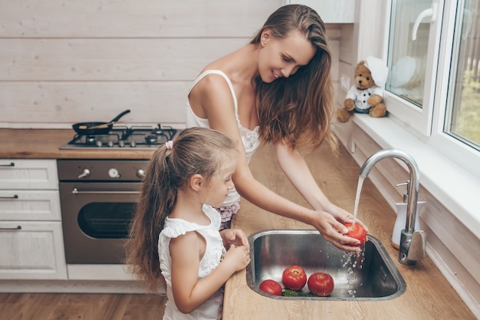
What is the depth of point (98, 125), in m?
2.592
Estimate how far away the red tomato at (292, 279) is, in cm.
142.8
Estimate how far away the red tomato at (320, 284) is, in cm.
141.1
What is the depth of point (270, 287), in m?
1.335
